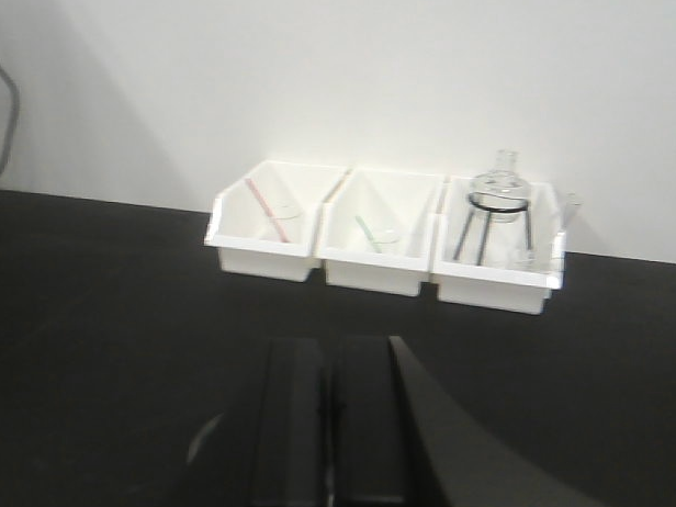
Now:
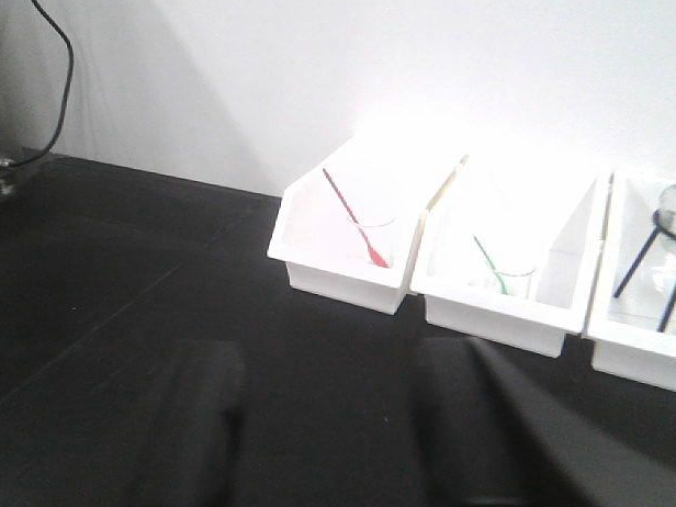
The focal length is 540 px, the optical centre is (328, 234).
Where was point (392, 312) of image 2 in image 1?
[301, 280]
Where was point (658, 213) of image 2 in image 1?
[472, 194]
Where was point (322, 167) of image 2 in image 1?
[246, 178]
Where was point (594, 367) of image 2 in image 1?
[439, 300]
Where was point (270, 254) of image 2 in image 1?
[207, 243]
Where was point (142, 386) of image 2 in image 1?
[116, 338]
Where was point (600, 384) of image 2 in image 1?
[445, 311]
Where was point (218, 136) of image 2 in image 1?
[150, 164]
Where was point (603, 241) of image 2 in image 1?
[438, 214]
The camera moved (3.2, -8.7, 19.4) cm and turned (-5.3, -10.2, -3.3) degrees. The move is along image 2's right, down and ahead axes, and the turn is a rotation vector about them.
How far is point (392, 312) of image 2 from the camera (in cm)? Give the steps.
In image 1: (301, 280)
Lens distortion: small
With the camera's turn undone = (301, 280) rotated by (5.3, 10.2, 3.3) degrees = (396, 231)
Disparity in y = 231 − 312 = -81 px
Pixels from centre = 231 − 234 = -3 px
Depth = (focal length × move down − pixels from centre × move ahead) ÷ disparity = (540 × (-8.7) − (-3) × 19.4) ÷ (-81) = (-4698 − (-58.2)) ÷ (-81) = -4639.8 ÷ (-81) = 57.3 cm
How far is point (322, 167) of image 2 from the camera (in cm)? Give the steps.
In image 1: (246, 178)
Lens distortion: small
With the camera's turn undone = (246, 178) rotated by (5.3, 10.2, 3.3) degrees = (347, 126)
Disparity in y = 126 − 167 = -41 px
Pixels from centre = 126 − 234 = -108 px
Depth = (focal length × move down − pixels from centre × move ahead) ÷ disparity = (540 × (-8.7) − (-108) × 19.4) ÷ (-41) = (-4698 − (-2095.2)) ÷ (-41) = -2602.8 ÷ (-41) = 63.5 cm
